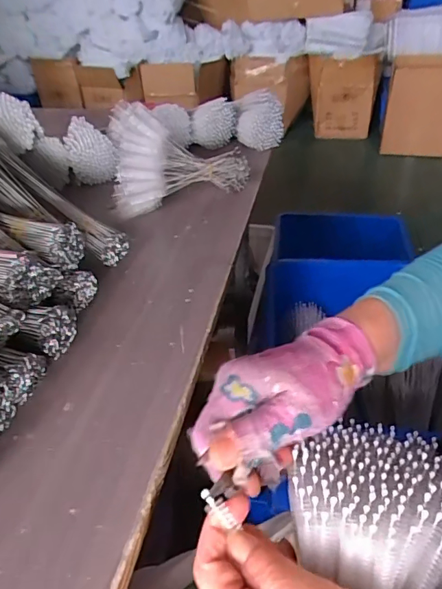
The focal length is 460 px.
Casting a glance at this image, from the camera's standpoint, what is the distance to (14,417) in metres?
0.398

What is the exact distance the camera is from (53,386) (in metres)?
0.428

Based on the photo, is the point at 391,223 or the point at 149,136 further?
the point at 391,223

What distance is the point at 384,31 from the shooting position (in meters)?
2.229

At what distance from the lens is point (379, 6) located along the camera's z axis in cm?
231.9

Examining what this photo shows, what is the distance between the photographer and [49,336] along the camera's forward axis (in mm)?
436

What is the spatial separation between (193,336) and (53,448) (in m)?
0.170

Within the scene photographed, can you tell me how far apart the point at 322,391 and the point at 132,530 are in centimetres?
17.2

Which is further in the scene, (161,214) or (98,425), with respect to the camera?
(161,214)

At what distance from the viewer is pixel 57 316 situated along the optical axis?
1.464ft

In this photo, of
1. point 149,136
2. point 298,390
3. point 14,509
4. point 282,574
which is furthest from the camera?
point 149,136

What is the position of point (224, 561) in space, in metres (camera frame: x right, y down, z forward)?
(0.002, 0.136, 0.233)

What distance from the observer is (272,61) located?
2.423 m

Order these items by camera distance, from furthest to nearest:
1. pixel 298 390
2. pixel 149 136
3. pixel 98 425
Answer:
pixel 149 136 → pixel 98 425 → pixel 298 390

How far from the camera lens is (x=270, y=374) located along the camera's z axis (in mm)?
268

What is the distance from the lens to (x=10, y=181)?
56.4cm

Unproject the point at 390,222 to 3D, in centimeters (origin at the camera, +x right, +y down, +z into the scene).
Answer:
(57.0, -24.2, 154.2)

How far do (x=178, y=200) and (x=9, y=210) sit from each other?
24.6cm

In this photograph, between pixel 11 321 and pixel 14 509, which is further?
pixel 11 321

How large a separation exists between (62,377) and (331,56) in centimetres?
227.3

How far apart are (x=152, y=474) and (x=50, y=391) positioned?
134 mm

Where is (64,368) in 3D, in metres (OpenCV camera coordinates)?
(-0.152, 0.073, 0.447)

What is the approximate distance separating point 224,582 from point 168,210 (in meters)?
0.532
